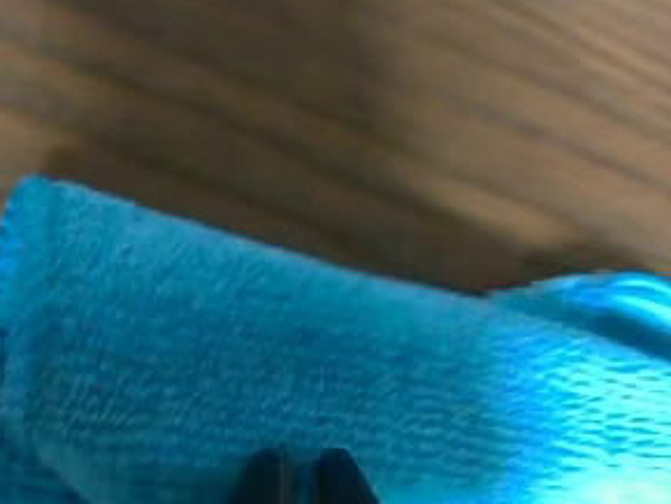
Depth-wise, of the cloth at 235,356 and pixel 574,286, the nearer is the cloth at 235,356.
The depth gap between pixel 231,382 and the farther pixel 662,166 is 7 centimetres.
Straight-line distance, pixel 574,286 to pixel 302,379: 7 centimetres.
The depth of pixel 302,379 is 12 centimetres.
